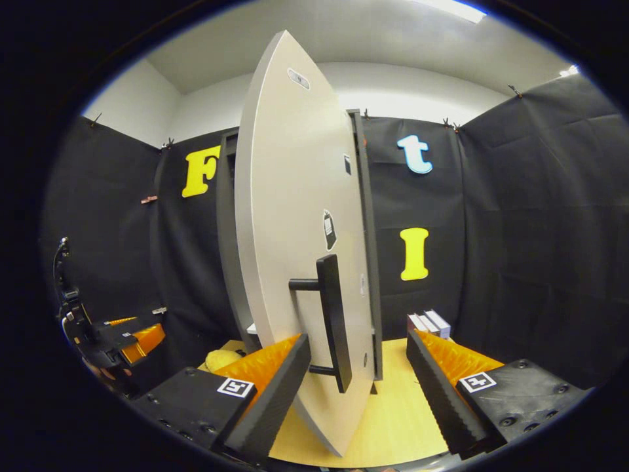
[request] When you look at this picture and think about how far things are from the camera, which would you say is nearer, the spot at (476,118) or the spot at (199,158)?
[reply] the spot at (476,118)
[request] Work out how far the spot at (508,142) is from the camera's viewpoint.
[reply] 48.3cm
[request] For this image, determine the depth of the spot at (189,225).
[reply] 92.2cm
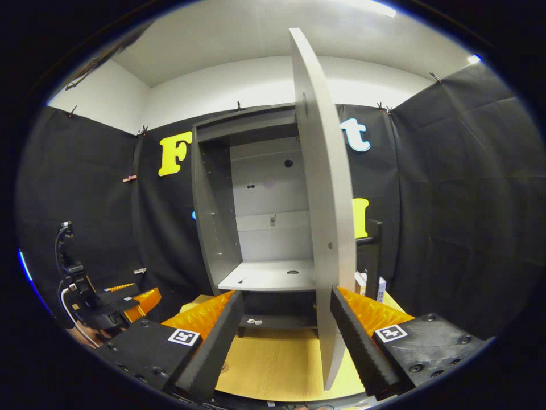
[request] When you look at this picture and think about how far things are from the camera, which would you say is nearer, the spot at (262,153) or the spot at (160,123)?
[reply] the spot at (262,153)
[request] Work out how far the spot at (434,193) is from the camera's viewpoint.
[reply] 61.6cm
[request] For this image, determine the depth of the spot at (202,164).
[reply] 55.9cm
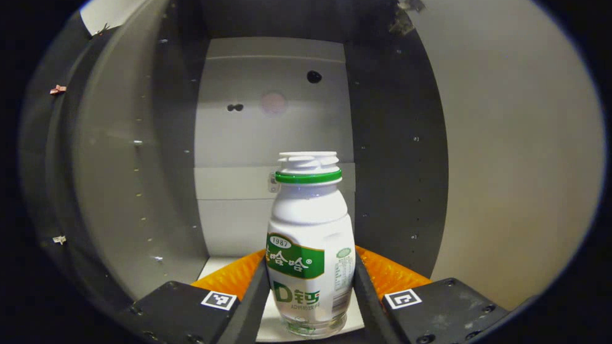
[request] When you look at this picture and think about how far things are from the camera, which would you say is nearer, the spot at (383,297) or the spot at (374,238)?
[reply] the spot at (383,297)
[request] Work out how far the spot at (434,45) is from the camera's viewpoint.
[reply] 15.9cm
[request] For this image, determine the depth of the spot at (182,222).
[reply] 27.5cm
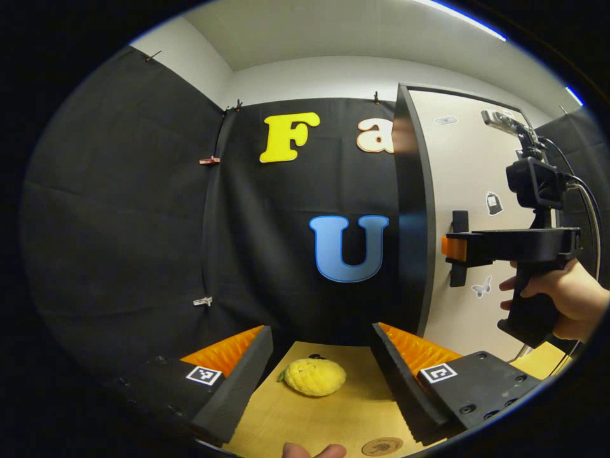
[request] When you look at this picture and think about how far things are from the camera, which would you say is nearer, the spot at (481,171) or the spot at (311,286)?
[reply] the spot at (481,171)
[request] Work out how far the spot at (323,222) is from the camera's viewpoint.
[reply] 79.3cm
[request] For this image, determine the depth of the spot at (278,352).
[reply] 81.7cm
